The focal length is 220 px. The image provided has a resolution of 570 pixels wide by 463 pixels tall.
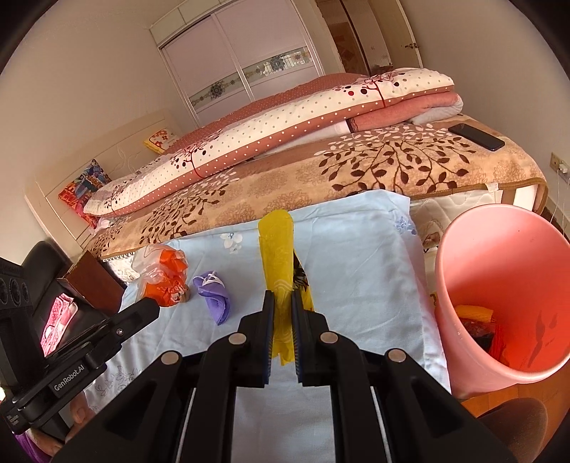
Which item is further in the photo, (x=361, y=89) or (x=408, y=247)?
(x=361, y=89)

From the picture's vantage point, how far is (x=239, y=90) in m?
2.131

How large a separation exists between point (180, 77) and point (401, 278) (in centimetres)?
318.4

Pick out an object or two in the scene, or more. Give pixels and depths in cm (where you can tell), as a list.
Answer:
- long yellow wrapper (276, 246): 13.0 cm
- black phone (476, 136)
- pink bin (499, 296)
- dark brown box (93, 281)

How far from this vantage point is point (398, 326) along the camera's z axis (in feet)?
0.582

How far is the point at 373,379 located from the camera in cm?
6.5

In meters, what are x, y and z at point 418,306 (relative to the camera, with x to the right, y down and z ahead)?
(0.131, 0.062, 0.176)

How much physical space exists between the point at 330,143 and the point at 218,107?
2.493 metres

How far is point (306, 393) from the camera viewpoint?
166mm

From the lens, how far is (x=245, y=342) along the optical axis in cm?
7.6

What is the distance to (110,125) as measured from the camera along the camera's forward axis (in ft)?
4.072

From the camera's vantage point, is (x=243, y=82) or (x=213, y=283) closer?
(x=213, y=283)

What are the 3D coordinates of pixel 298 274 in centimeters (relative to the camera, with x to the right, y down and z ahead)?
(0.9, 1.9, 13.1)

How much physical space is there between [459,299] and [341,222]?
0.245 meters

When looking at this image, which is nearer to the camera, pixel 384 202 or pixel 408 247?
pixel 408 247

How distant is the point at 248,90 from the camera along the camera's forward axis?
2.115 meters

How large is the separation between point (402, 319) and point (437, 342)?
4.5 cm

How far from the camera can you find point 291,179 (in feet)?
1.527
